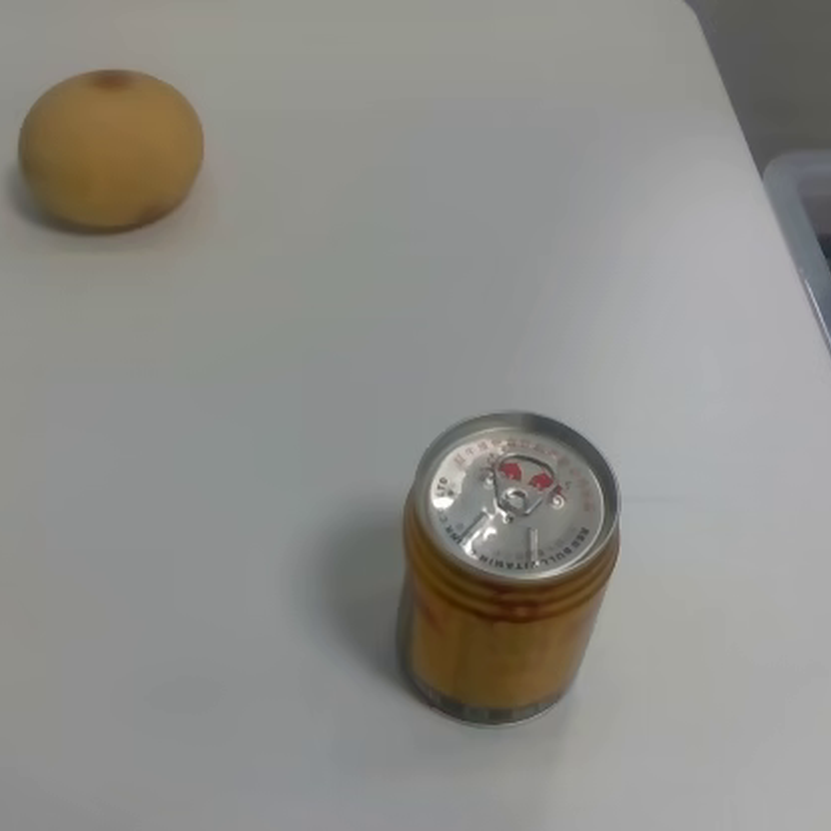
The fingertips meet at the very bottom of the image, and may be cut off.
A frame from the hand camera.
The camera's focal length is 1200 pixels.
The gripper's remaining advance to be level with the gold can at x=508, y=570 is 20.2 centimetres.
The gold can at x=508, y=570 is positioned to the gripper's right.
